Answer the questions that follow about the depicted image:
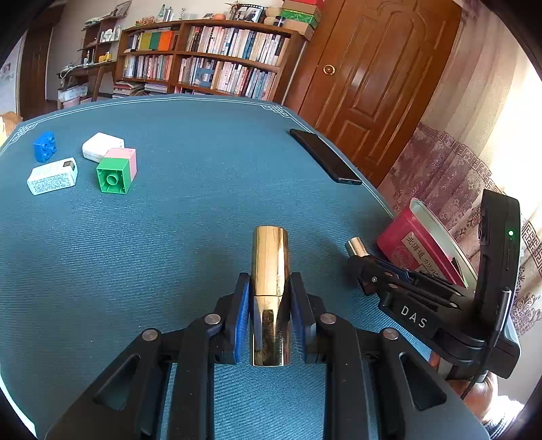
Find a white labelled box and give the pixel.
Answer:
(53, 176)

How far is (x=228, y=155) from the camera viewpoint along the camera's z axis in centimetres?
26.8

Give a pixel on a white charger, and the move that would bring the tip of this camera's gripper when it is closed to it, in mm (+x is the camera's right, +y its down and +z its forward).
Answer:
(102, 146), offset (-195, -128, 43)

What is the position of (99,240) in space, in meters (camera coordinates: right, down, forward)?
(-0.141, 0.012, 0.132)

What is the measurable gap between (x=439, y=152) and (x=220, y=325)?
0.921m

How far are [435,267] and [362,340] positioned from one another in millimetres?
178

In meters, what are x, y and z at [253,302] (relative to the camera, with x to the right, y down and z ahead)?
(-0.007, 0.040, 0.104)

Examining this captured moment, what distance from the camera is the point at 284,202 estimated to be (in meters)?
0.237

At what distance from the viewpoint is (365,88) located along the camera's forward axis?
38.49 inches

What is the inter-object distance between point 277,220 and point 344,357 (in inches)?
6.59

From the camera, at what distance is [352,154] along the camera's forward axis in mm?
1286

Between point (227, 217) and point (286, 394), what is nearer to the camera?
point (286, 394)

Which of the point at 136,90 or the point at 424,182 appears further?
the point at 136,90

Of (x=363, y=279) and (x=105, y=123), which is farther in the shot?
(x=105, y=123)

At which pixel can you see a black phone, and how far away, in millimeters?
(325, 156), 351 millimeters

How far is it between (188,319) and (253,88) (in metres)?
1.339

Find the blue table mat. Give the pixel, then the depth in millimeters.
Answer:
[186,210], 185 millimeters

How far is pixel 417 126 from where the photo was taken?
3.187 ft

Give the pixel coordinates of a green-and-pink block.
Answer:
(117,171)

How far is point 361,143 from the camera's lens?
121.4cm

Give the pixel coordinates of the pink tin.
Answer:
(417, 247)

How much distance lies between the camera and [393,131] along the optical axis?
1.078 m

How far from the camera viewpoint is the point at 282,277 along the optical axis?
0.363 ft
